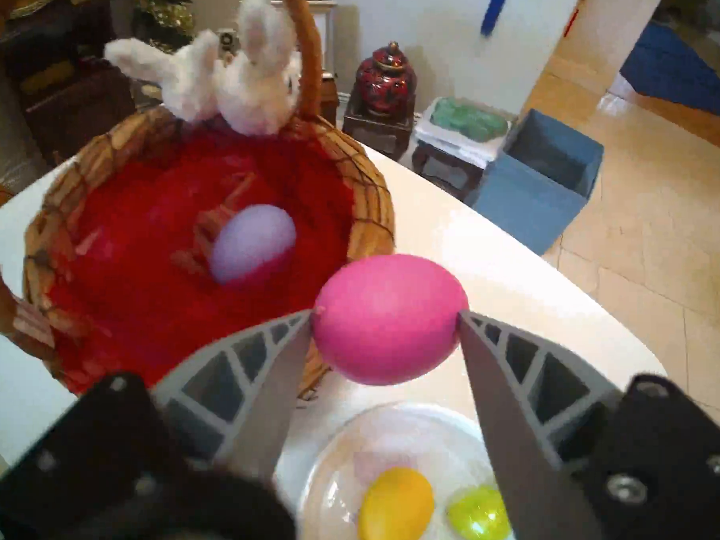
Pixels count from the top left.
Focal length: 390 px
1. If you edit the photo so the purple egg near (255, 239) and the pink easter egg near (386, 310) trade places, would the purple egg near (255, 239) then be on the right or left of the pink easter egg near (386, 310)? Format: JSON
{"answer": "right"}
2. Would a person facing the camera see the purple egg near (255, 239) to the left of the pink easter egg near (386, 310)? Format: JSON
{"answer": "no"}
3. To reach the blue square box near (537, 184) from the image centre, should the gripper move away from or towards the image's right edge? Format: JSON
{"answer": "towards"}
